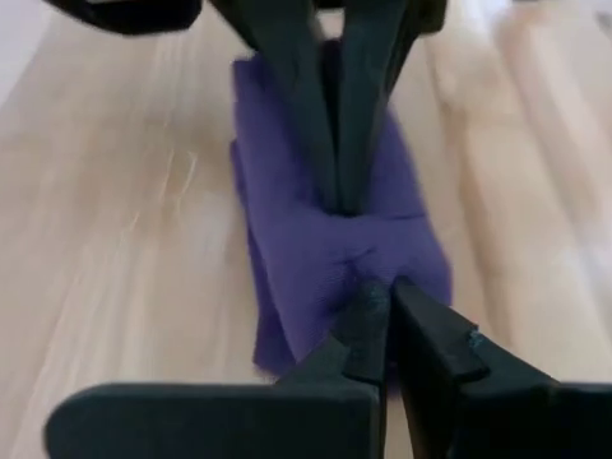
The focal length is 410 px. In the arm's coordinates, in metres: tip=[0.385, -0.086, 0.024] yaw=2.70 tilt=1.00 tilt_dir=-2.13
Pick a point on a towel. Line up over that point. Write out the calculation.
Towel: pixel (320, 230)
Where the gripper would land: (362, 350)
Offset right in the image ≈ -0.020 m
Offset up in the image ≈ 0.018 m
Image right, in the arm's axes = (cos(yaw), sin(yaw)) = (cos(2.70), sin(2.70)) = (-0.904, 0.427)
Image up, in the arm's axes = (-sin(yaw), cos(yaw)) = (-0.427, -0.904)
Move = offset right · image right + offset up · image up = -0.020 · (-0.904, 0.427) + 0.018 · (-0.427, -0.904) = (0.010, -0.025) m
New position = tip + move = (0.385, -0.086) + (0.010, -0.025) = (0.395, -0.111) m
Distance to move = √(0.010² + (-0.025)²) = 0.027 m
Already lined up (within 0.02 m)? 0.027 ≥ 0.02, so no
